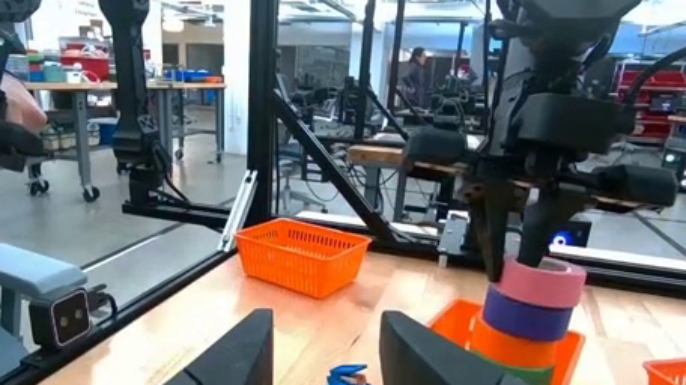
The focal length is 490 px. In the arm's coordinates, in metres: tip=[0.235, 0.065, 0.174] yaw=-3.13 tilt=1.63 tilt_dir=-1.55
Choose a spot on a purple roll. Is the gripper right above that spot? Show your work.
Purple roll: at (522, 312)
Where the gripper would land: below the picture
Error right in the picture ≈ 0.153 m
Error up in the picture ≈ 0.213 m
Picture right, in the arm's axes = (cos(yaw), sin(yaw)) = (cos(-3.13), sin(-3.13)) = (-1.000, -0.012)
Picture up, in the arm's axes = (-sin(yaw), cos(yaw)) = (0.012, -1.000)
Move = error right * picture right + error up * picture up = 0.153 * (-1.000, -0.012) + 0.213 * (0.012, -1.000) = (-0.150, -0.215) m
New position = tip + move = (0.235, 0.065) + (-0.150, -0.215) = (0.085, -0.150) m
Length of the move = sqrt((-0.150)^2 + (-0.215)^2) = 0.262 m
Lined up (within 0.02 m)? 0.262 >= 0.02, so no
